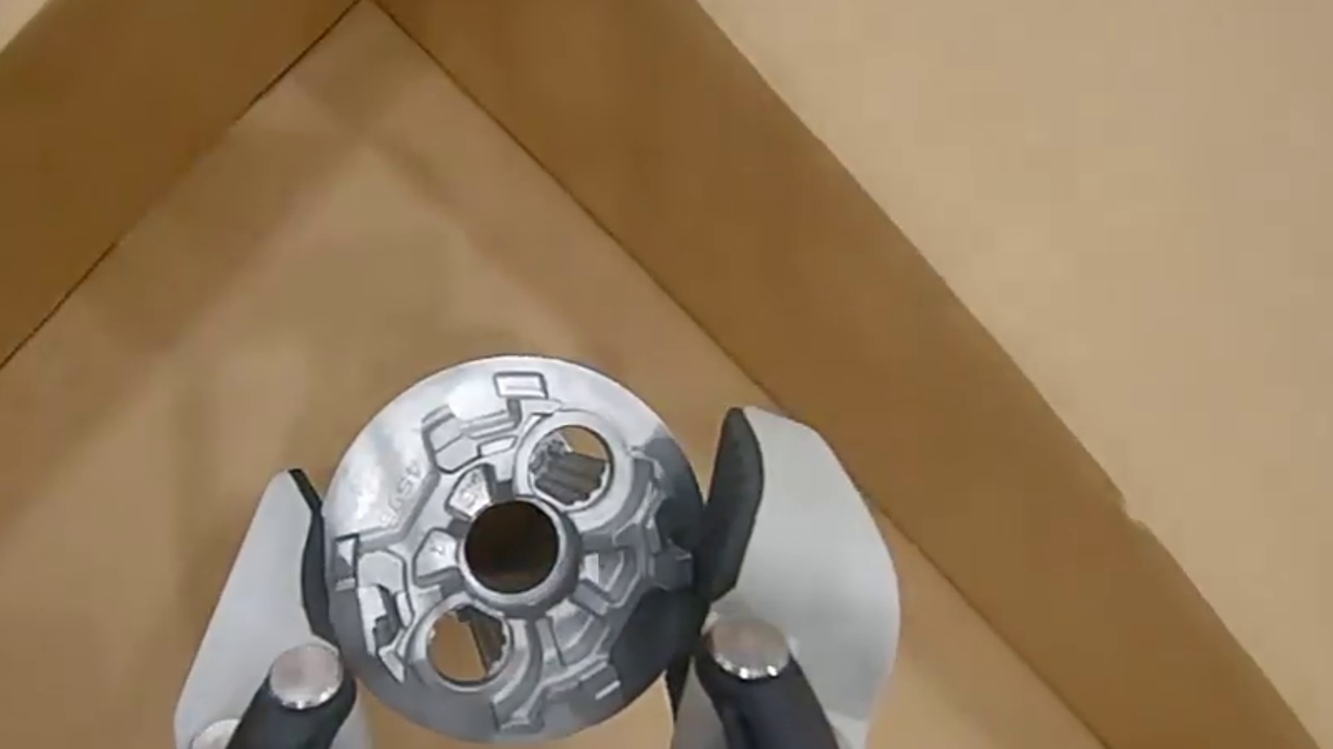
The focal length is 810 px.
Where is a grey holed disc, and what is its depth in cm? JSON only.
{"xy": [507, 552], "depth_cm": 12.0}
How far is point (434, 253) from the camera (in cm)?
17.2
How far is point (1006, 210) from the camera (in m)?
0.119
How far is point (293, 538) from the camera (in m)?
0.109
